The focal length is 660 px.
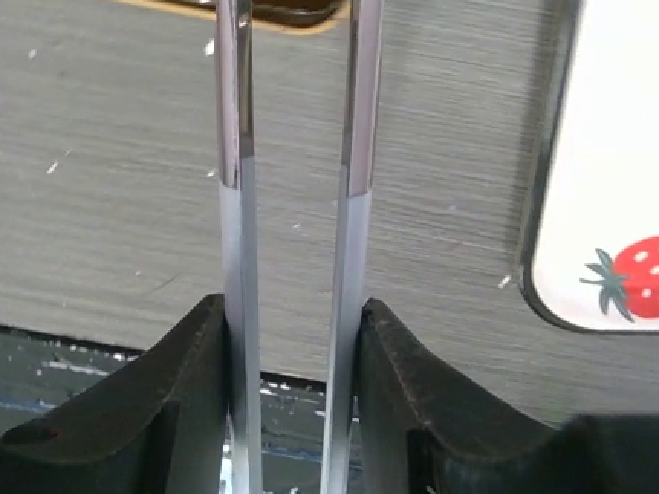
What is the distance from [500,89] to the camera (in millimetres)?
285

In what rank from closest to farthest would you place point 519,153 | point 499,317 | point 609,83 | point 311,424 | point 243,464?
point 243,464 < point 609,83 < point 519,153 < point 499,317 < point 311,424

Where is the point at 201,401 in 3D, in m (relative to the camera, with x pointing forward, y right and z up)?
(0.087, -0.017, -0.020)

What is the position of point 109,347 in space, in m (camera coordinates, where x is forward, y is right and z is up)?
(0.389, -0.131, -0.060)

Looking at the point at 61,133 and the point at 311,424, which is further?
the point at 311,424

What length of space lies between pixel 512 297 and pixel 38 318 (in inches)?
10.48

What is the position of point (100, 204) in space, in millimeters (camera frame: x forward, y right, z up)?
(329, -116, 22)

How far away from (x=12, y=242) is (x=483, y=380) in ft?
0.897

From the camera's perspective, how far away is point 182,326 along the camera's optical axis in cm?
12.1

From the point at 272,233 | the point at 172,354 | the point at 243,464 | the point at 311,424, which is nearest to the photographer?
the point at 172,354

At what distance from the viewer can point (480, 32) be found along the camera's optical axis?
27.1 centimetres

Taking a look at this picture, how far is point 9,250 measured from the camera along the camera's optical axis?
349 mm

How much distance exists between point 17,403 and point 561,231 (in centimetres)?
34.3

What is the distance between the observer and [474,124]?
11.62 inches

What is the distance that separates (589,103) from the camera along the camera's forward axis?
281 mm

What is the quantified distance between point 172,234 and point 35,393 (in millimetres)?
164

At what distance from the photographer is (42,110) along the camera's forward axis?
0.984 ft

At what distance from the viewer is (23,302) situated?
37.0 cm

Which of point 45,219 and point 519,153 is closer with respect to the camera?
point 519,153

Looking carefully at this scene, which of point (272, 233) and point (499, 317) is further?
point (499, 317)

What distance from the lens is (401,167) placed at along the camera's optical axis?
12.18 inches

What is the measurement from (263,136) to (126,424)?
0.778 ft

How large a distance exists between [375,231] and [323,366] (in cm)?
9.9
